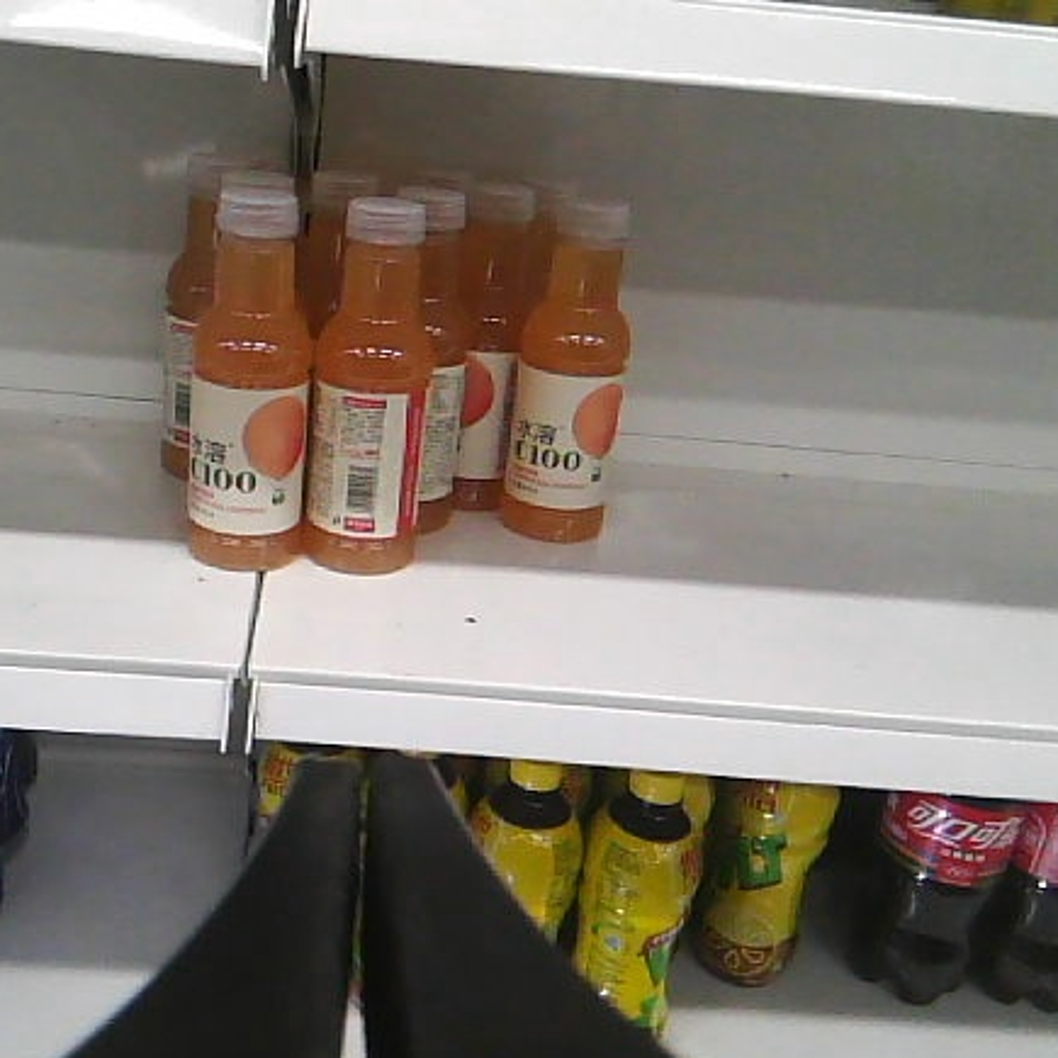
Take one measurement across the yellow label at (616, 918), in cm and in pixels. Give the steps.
Physical span ≈ 5.5 cm
Edges: (579, 910), (676, 931)
Span in the image = √((676 − 579)² + (931 − 910)²) = 99 px
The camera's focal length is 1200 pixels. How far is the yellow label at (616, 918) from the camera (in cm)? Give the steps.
Distance from the camera = focal length × physical span / span in the image = 1200 × 5.5 / 99 = 66.7 cm
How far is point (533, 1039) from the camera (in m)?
0.07
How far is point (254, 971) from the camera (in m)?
0.08
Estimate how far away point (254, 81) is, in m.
0.77
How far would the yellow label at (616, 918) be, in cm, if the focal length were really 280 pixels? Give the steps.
Distance from the camera = focal length × physical span / span in the image = 280 × 5.5 / 99 = 15.6 cm
